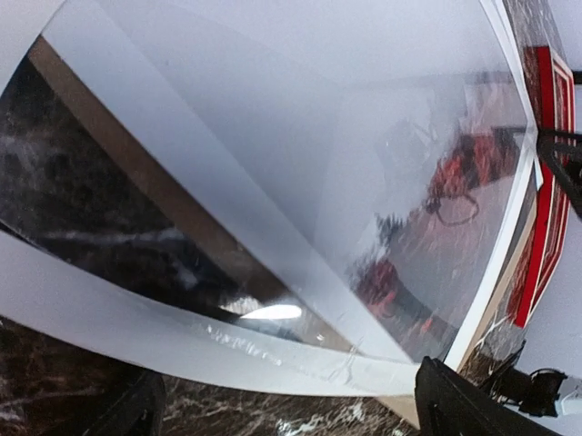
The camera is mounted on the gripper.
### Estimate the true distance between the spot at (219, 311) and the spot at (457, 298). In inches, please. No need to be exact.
7

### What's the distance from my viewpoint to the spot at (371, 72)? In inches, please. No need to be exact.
4

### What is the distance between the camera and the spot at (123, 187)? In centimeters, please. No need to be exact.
8

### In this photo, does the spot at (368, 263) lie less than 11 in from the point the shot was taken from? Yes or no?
yes

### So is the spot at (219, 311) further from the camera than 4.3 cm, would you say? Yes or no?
yes

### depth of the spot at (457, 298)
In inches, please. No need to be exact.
8

